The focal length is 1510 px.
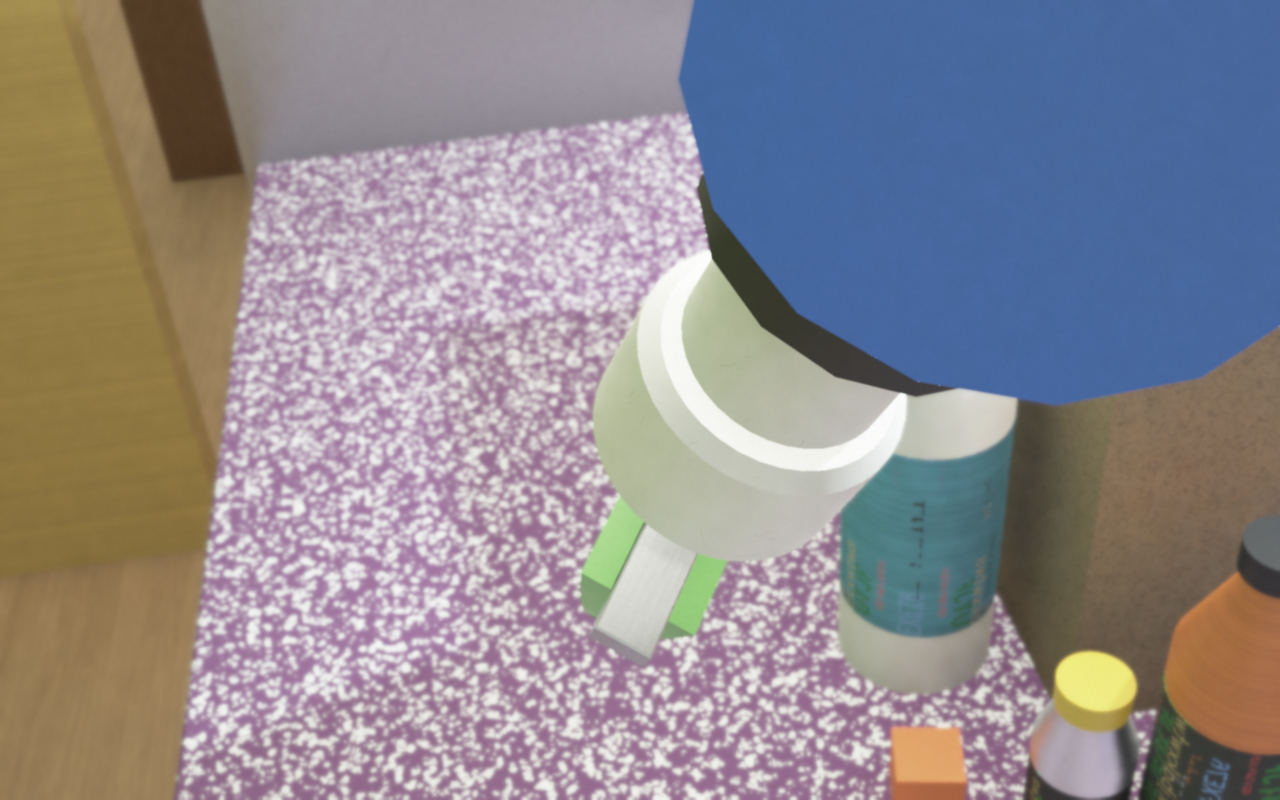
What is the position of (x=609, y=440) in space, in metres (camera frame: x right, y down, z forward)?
(-0.007, 0.009, 0.337)

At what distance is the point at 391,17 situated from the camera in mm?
1156

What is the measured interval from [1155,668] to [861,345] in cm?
53.4

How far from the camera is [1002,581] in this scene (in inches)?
30.55

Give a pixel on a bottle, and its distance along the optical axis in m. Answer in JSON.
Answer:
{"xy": [1085, 734], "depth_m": 0.592}

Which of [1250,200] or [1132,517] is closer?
[1250,200]

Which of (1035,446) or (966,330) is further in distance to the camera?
(1035,446)

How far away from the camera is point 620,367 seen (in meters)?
0.332

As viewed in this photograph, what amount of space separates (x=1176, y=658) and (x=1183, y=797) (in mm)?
62

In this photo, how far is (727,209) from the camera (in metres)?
0.223

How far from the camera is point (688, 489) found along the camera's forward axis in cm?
32.1

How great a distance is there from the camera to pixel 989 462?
656 mm

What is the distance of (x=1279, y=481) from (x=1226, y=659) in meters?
0.123

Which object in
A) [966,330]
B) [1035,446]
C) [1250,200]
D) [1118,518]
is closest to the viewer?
[1250,200]

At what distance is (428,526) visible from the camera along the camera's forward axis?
0.858 metres

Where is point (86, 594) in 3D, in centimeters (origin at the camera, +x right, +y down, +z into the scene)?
(-73.5, 25.8, 200.6)

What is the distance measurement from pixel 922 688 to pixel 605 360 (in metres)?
0.331

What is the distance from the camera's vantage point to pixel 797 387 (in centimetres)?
29.4
